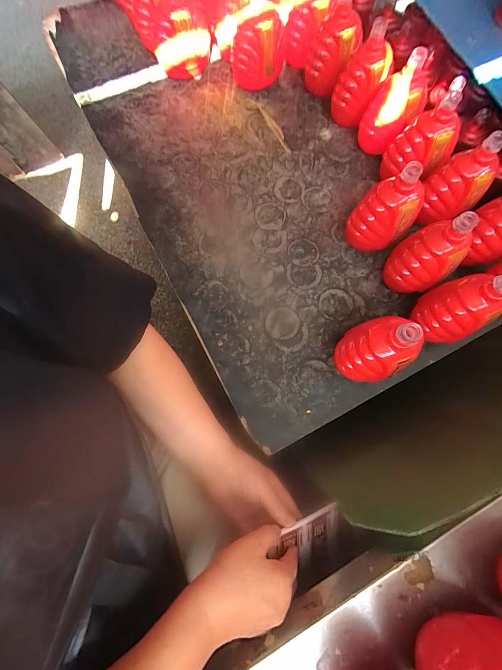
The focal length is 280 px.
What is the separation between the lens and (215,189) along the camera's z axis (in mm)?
636

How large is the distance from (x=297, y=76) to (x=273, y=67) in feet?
0.20

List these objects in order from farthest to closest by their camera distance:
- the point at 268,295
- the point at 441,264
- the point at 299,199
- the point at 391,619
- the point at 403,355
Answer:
the point at 299,199
the point at 268,295
the point at 441,264
the point at 403,355
the point at 391,619

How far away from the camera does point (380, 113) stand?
54.6 cm

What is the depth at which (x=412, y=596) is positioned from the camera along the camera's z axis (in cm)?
27.9

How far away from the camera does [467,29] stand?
2.580 ft

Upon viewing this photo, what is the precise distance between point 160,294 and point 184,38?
712 millimetres

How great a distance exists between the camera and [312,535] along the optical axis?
14.50 inches

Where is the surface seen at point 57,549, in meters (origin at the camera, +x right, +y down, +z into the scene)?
(-0.118, 0.130, 0.172)

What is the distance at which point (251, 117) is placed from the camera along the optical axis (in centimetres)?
67.4

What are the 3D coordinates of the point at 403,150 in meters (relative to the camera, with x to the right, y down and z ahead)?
(0.284, -0.343, 0.528)

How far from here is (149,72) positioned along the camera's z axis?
2.318 ft

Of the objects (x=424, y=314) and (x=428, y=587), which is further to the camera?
(x=424, y=314)

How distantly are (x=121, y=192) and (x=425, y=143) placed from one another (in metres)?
1.09

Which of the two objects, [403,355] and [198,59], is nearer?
[403,355]

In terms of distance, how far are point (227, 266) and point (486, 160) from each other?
0.46m

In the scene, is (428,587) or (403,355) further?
(403,355)

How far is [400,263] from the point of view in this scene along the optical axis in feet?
1.58

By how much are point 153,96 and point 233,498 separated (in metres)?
0.88

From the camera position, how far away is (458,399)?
2.026 feet

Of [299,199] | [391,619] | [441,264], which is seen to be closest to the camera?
[391,619]

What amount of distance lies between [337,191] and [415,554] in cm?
62.3

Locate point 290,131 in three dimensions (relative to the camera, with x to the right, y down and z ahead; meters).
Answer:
(0.091, -0.470, 0.654)
